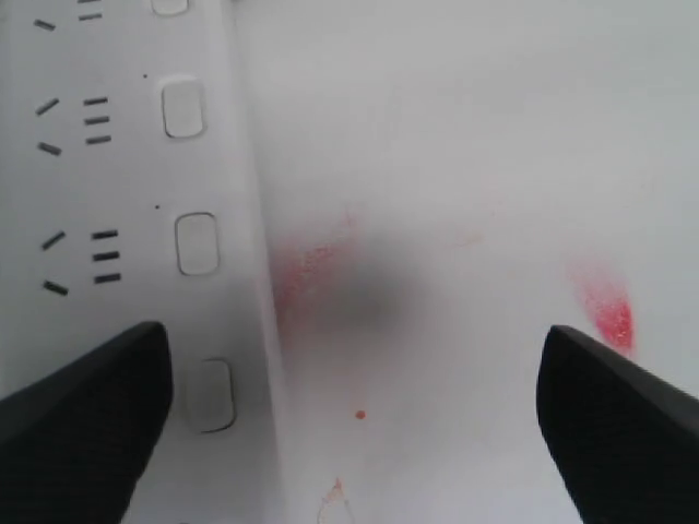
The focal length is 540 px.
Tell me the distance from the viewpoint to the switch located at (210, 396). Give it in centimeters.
The depth is 14.5 centimeters.
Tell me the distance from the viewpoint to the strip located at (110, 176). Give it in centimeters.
The depth is 15.7 centimeters.
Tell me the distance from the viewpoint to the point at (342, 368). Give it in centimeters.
The depth is 17.5 centimeters.
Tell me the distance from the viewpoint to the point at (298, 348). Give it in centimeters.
The depth is 17.5 centimeters.
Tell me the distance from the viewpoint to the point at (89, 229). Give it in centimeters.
The depth is 15.4 centimeters.
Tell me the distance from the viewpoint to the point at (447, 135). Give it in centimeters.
The depth is 19.1 centimeters.
